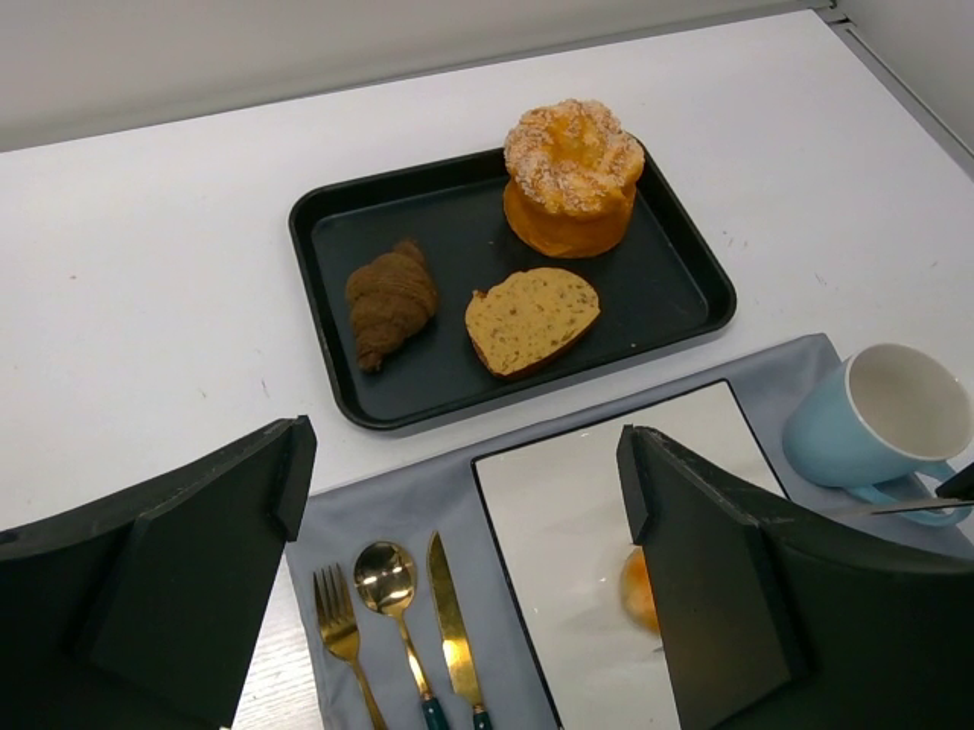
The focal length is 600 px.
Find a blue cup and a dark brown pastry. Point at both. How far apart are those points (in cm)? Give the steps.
Blue cup: at (888, 417), depth ≈ 41.9 cm
Dark brown pastry: at (390, 292), depth ≈ 45.5 cm
Gap across the image ≈ 36.9 cm
Depth gap = 45.5 - 41.9 = 3.6 cm
Straight-line distance = √(gap across the image² + depth gap²) = √(36.9² + 3.6²) = 37.1 cm
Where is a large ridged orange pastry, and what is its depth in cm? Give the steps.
Pixel: (572, 160)
Opposite edges: (573, 99), (573, 257)
Size in the image = 257 - 99 = 158 px
Physical size ≈ 13.4 cm
Depth = focal length · physical size / size in the image = 600 · 13.4 / 158 = 50.9 cm
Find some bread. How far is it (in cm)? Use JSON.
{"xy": [539, 311], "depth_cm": 48.0}
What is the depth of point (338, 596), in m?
0.39
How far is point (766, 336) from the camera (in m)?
0.51
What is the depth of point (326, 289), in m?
0.50
